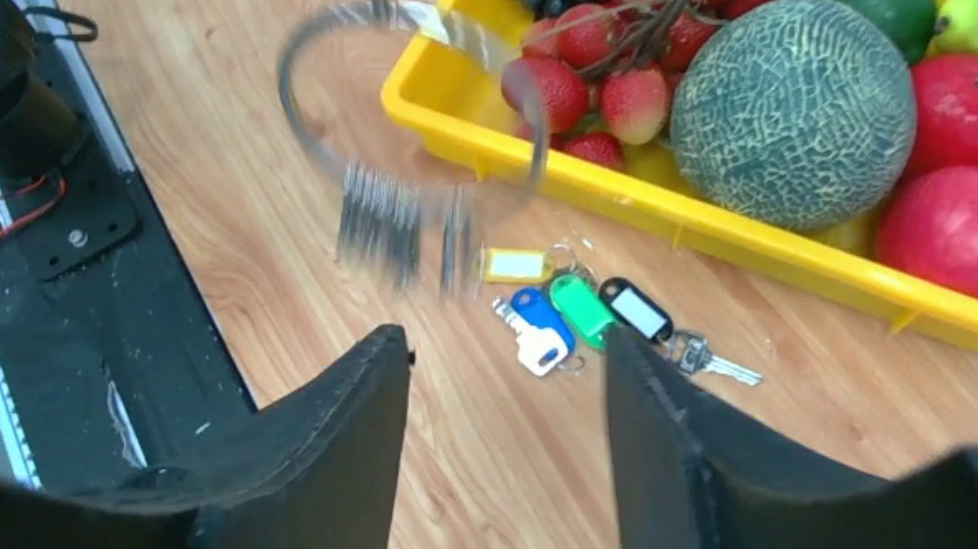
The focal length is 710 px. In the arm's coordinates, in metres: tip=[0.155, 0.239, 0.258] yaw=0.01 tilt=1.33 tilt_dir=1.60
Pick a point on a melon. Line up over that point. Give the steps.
Melon: pixel (793, 126)
Where the gripper would land: (530, 497)
Error right in the image ≈ 0.126 m
Error up in the image ≈ 0.145 m
Image right, in the arm's axes = (cos(yaw), sin(yaw)) = (cos(0.01), sin(0.01)) = (1.000, 0.010)
Image up, in the arm's axes = (-sin(yaw), cos(yaw)) = (-0.010, 1.000)
Move = error right × image right + error up × image up = 0.126 × (1.000, 0.010) + 0.145 × (-0.010, 1.000) = (0.125, 0.146) m
Goal = tip + move = (0.155, 0.239) + (0.125, 0.146) = (0.280, 0.385) m
Distance to move = √(0.125² + 0.146²) = 0.192 m
Lined up already (within 0.02 m)? 0.192 ≥ 0.02, so no
